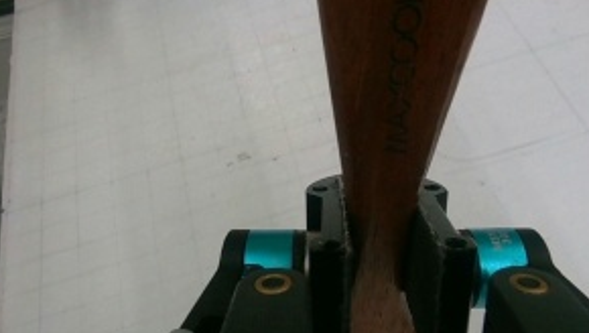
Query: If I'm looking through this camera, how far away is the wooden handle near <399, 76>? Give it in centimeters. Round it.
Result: 7 centimeters
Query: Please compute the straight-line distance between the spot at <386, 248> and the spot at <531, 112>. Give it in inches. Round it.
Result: 9 inches
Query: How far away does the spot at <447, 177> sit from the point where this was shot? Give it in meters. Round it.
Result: 0.26 meters
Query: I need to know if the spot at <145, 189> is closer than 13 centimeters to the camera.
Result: nope
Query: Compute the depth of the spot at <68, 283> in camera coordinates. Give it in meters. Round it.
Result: 0.26 meters
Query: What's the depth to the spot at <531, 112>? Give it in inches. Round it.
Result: 11 inches
